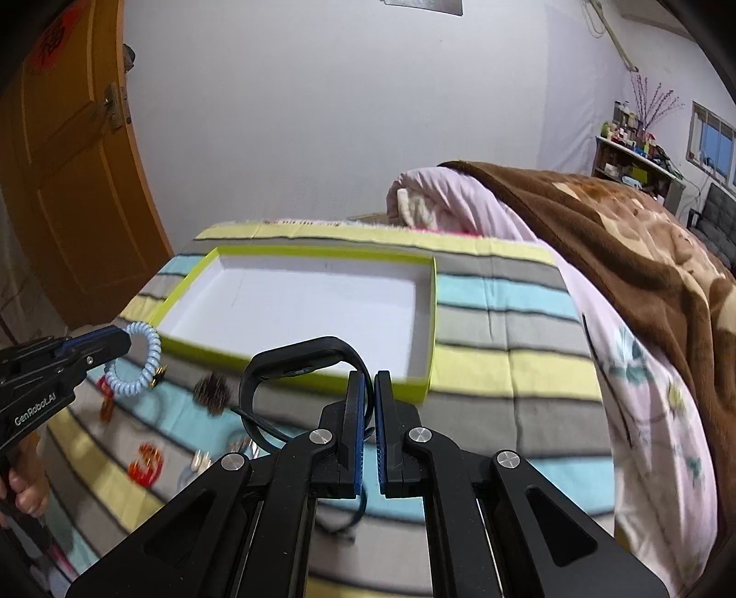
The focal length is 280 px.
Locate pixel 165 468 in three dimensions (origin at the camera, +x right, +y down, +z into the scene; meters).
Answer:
(-0.160, 0.128, 0.158)

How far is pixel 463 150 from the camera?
1.23 meters

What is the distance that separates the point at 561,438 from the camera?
0.16 meters

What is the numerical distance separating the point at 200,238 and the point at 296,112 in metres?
0.87

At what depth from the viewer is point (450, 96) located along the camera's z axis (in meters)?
1.02

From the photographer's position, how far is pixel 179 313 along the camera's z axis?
276mm

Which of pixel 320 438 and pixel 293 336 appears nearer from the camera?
pixel 320 438

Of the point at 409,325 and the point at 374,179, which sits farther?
the point at 374,179

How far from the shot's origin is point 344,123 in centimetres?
103.7

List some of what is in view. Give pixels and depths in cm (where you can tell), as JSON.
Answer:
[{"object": "tie", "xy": [138, 364]}, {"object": "orange door", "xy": [69, 184]}, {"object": "brown blanket", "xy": [644, 239]}, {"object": "black wristband", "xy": [295, 364], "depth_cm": 12.9}]

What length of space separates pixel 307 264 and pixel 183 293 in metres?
0.15

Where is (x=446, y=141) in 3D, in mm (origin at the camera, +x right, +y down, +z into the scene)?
(399, -828, 1183)

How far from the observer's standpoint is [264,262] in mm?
331

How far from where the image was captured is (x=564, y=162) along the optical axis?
1.37 metres

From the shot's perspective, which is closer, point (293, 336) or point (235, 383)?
point (235, 383)

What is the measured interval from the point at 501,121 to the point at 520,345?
1.50 m

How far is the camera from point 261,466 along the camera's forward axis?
0.06 m

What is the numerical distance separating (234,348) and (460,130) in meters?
1.43
